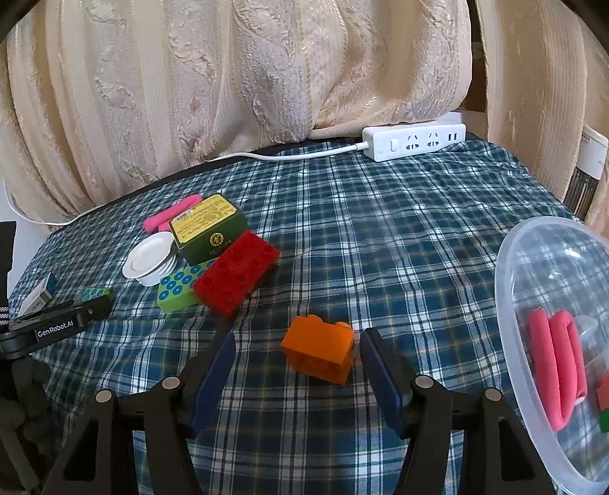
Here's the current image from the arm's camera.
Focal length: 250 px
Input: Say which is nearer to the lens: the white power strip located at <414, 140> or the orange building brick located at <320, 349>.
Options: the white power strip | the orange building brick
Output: the orange building brick
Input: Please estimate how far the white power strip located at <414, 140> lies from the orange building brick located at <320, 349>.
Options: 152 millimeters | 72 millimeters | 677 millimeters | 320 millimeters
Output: 320 millimeters
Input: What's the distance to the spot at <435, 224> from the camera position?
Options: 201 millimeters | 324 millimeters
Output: 201 millimeters
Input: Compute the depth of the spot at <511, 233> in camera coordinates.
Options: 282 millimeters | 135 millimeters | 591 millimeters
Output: 135 millimeters
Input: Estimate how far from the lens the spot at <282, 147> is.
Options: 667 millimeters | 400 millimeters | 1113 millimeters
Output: 400 millimeters
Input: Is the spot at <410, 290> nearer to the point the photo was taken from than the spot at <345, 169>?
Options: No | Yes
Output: Yes
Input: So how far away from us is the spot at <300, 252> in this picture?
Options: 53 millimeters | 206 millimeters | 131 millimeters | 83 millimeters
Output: 206 millimeters
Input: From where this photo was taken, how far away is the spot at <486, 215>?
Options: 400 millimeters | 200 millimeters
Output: 200 millimeters
